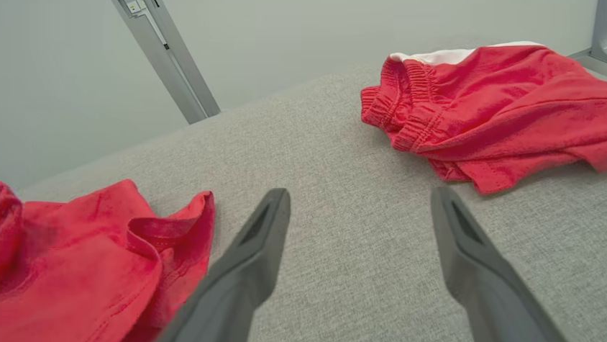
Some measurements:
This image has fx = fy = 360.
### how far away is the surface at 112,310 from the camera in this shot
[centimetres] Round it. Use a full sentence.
The camera sees the surface at 112,310 at a depth of 19 cm.

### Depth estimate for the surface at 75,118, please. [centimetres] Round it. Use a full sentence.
From the lens, the surface at 75,118 is about 74 cm away.

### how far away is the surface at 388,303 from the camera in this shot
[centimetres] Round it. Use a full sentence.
The surface at 388,303 is at a depth of 18 cm.

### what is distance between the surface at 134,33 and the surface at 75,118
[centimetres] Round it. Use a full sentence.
Between the surface at 134,33 and the surface at 75,118, the distance is 21 cm.

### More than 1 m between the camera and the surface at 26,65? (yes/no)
No

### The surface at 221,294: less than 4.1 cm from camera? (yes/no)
No

